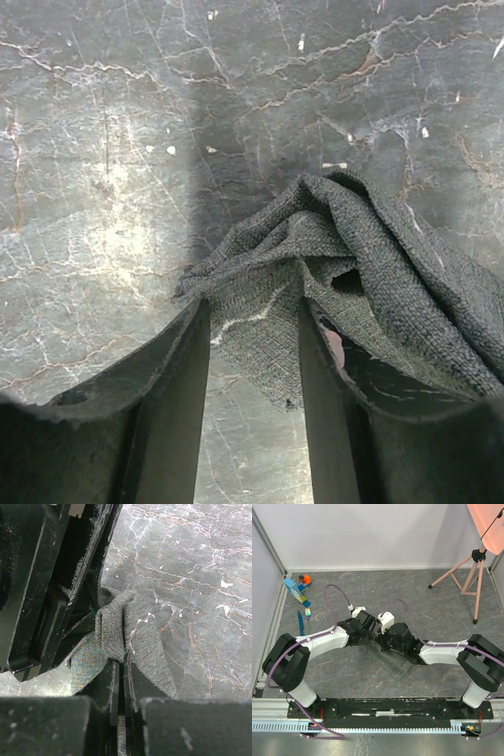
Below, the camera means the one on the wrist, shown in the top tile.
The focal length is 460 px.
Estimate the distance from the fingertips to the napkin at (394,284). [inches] 1.8 in
